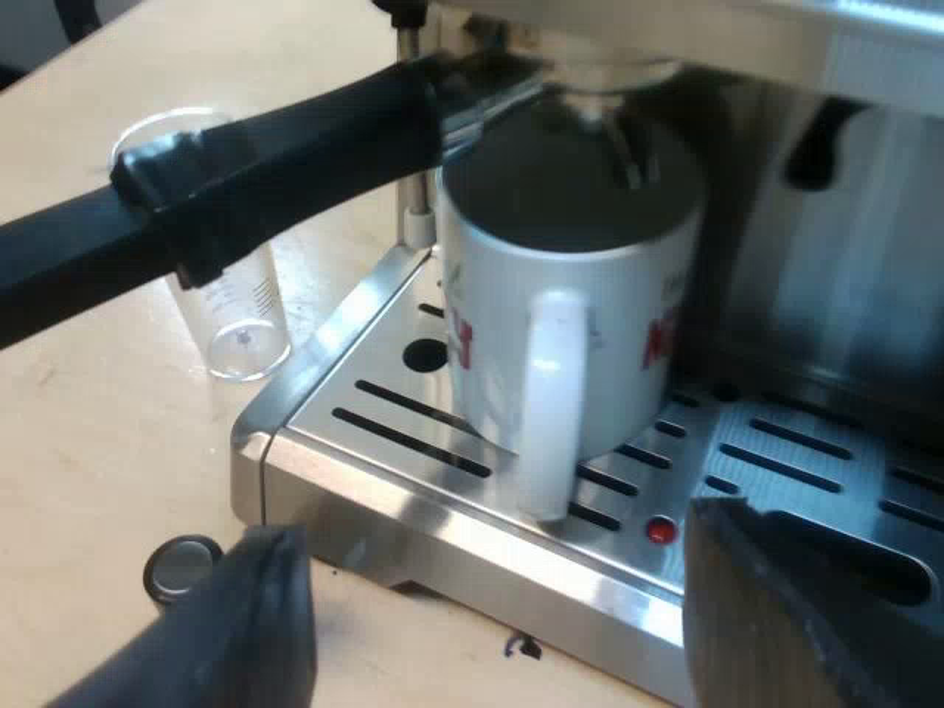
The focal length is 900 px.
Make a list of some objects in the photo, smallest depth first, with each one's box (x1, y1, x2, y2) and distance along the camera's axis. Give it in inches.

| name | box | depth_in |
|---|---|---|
| black portafilter | [50, 527, 317, 708] | 3.6 |
| black portafilter | [0, 53, 544, 348] | 7.6 |
| white mug | [437, 115, 702, 521] | 9.9 |
| black round cap | [143, 535, 223, 608] | 11.0 |
| silver espresso machine | [232, 0, 944, 705] | 13.1 |
| clear measuring glass | [109, 108, 291, 381] | 15.5 |

